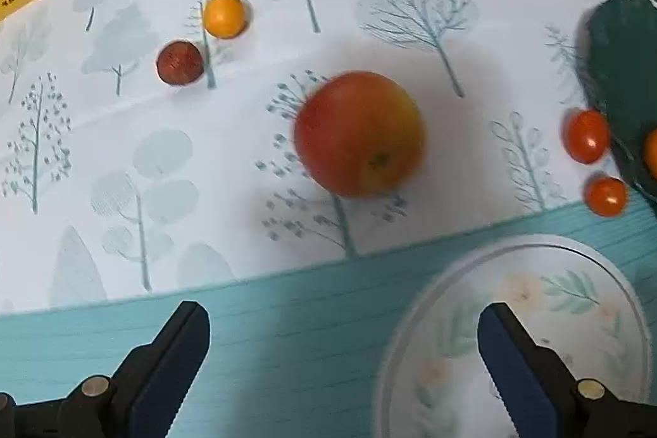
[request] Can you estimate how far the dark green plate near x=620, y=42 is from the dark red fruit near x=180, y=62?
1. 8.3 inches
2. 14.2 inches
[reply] 2. 14.2 inches
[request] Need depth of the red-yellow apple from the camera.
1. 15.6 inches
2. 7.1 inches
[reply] 2. 7.1 inches
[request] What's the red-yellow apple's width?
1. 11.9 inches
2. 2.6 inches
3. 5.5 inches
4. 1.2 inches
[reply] 2. 2.6 inches
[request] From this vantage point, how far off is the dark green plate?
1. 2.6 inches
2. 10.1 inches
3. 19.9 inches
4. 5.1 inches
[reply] 2. 10.1 inches
